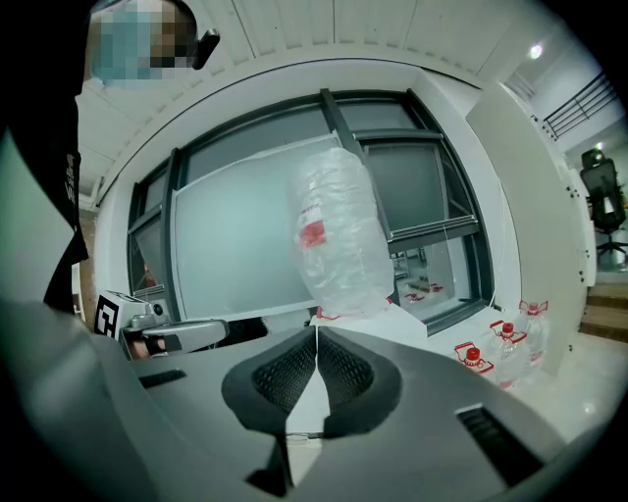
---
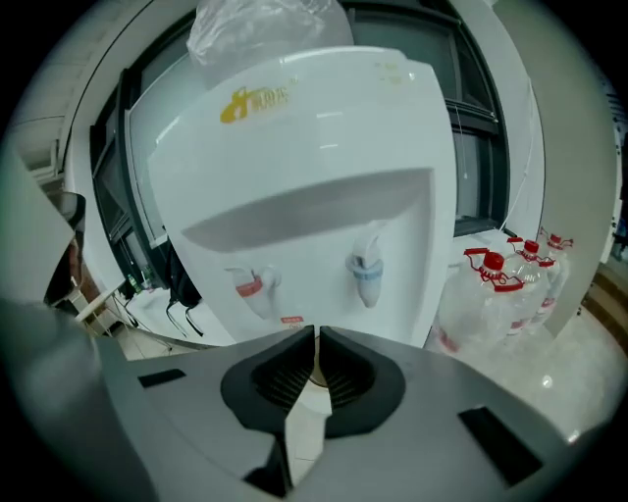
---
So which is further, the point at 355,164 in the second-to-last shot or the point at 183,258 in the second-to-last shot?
The point at 183,258 in the second-to-last shot.

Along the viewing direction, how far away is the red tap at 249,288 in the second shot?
0.122 m.

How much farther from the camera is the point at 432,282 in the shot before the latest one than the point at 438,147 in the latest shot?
1.280 m.

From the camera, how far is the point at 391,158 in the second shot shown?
0.091 m.

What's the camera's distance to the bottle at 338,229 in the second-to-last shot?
0.356 m.

